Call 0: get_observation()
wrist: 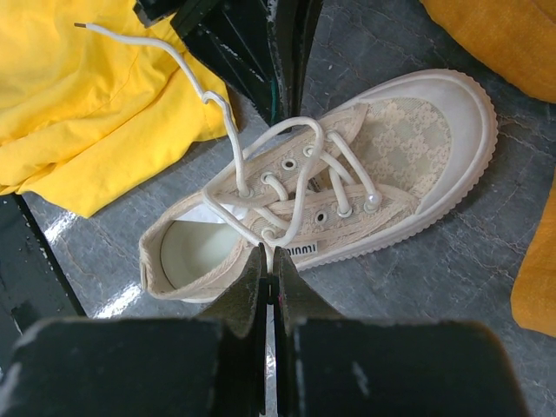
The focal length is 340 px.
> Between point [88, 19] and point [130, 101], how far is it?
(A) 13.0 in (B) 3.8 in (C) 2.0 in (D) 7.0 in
B
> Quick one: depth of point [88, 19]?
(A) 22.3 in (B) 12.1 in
B
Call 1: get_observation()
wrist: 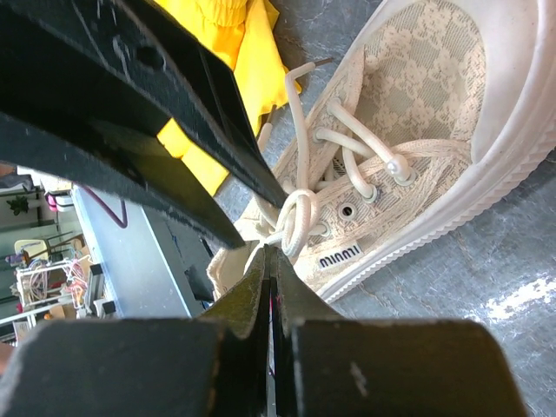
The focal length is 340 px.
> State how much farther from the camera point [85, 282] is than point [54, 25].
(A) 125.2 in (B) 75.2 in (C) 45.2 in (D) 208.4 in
A
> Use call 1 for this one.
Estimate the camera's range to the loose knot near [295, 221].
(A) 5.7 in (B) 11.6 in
A
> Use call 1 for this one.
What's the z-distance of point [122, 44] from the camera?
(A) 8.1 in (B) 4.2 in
B
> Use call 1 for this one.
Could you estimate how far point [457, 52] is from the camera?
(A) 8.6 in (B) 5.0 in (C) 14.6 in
B
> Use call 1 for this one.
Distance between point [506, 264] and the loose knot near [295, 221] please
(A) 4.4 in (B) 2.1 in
A
